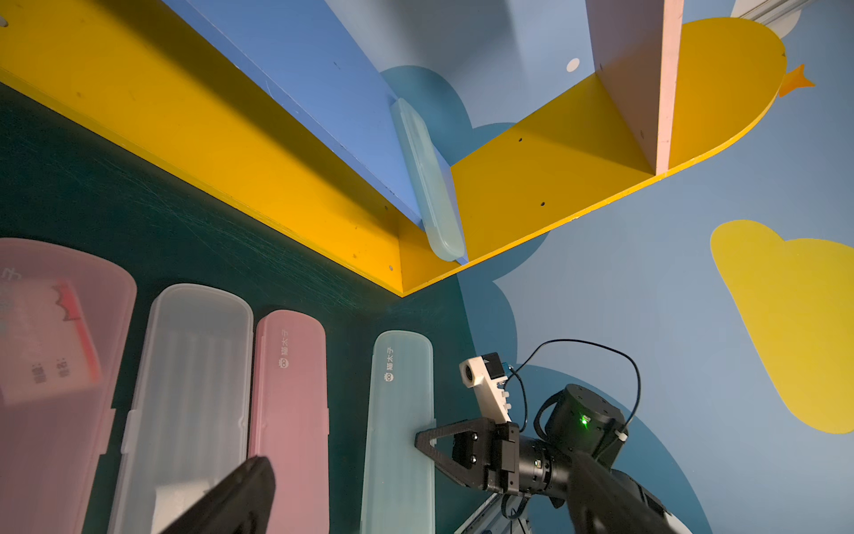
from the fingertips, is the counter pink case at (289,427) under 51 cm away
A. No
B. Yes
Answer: B. Yes
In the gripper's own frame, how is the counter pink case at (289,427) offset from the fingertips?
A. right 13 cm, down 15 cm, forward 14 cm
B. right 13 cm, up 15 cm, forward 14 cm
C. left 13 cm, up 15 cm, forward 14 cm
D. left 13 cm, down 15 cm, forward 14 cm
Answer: D. left 13 cm, down 15 cm, forward 14 cm
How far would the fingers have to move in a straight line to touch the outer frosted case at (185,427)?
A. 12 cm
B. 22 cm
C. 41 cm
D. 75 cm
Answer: B. 22 cm
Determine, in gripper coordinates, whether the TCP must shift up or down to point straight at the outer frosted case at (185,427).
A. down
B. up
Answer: A. down
